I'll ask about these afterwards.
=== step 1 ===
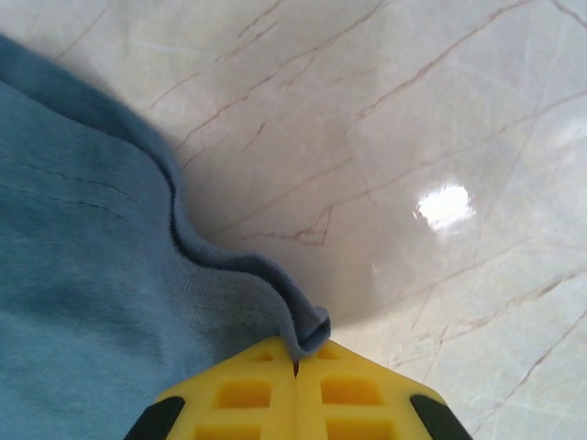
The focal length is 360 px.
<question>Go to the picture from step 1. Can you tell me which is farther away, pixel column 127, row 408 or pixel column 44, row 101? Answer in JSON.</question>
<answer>{"estimate": "pixel column 127, row 408"}</answer>
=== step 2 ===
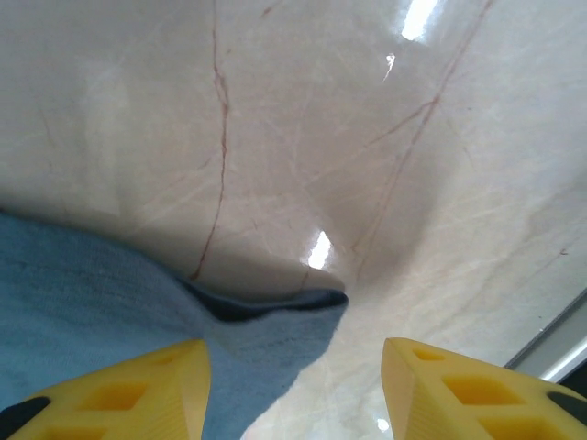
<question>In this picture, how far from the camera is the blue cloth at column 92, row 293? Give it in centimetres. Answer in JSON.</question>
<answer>{"estimate_cm": 9}</answer>
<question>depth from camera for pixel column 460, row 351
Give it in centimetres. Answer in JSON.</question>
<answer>{"estimate_cm": 12}</answer>
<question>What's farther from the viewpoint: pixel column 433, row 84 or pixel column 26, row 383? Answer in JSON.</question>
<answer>{"estimate": "pixel column 26, row 383"}</answer>
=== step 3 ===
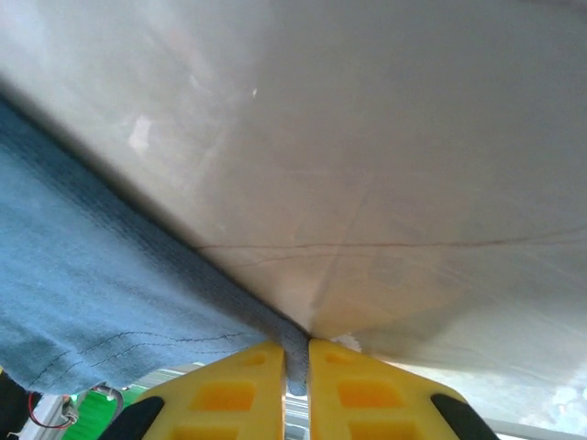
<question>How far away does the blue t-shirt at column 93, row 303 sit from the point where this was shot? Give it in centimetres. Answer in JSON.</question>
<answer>{"estimate_cm": 10}</answer>
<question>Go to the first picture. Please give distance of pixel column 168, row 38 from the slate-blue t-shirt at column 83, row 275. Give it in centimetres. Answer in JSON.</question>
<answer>{"estimate_cm": 6}</answer>
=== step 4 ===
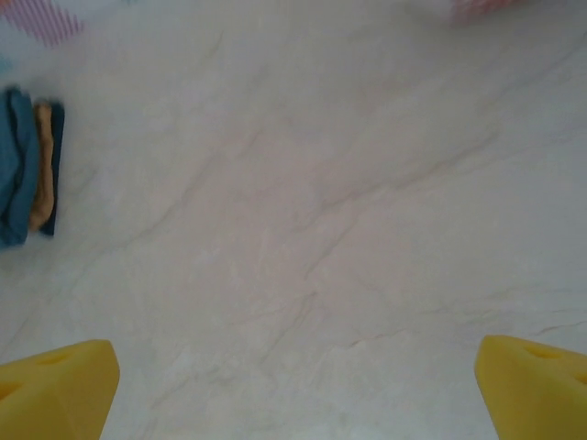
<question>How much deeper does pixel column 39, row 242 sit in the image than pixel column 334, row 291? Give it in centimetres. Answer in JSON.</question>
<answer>{"estimate_cm": 20}</answer>
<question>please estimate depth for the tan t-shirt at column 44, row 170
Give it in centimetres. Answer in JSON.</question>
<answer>{"estimate_cm": 50}</answer>
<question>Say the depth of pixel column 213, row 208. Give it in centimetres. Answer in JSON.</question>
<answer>{"estimate_cm": 39}</answer>
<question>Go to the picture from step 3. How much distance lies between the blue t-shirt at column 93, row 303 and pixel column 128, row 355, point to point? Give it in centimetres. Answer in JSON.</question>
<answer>{"estimate_cm": 4}</answer>
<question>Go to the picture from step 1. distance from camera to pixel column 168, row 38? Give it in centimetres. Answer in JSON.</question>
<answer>{"estimate_cm": 7}</answer>
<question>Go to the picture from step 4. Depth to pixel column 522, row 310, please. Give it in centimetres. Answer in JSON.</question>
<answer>{"estimate_cm": 25}</answer>
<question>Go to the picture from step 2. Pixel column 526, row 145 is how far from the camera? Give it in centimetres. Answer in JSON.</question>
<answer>{"estimate_cm": 8}</answer>
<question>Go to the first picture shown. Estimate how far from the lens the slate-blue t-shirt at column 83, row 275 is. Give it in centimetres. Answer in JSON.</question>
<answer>{"estimate_cm": 9}</answer>
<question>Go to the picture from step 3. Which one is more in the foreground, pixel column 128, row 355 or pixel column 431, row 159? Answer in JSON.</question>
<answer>{"estimate": "pixel column 431, row 159"}</answer>
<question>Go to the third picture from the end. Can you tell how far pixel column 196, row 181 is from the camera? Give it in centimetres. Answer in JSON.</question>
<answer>{"estimate_cm": 7}</answer>
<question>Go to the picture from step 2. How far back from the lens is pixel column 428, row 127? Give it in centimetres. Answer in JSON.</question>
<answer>{"estimate_cm": 7}</answer>
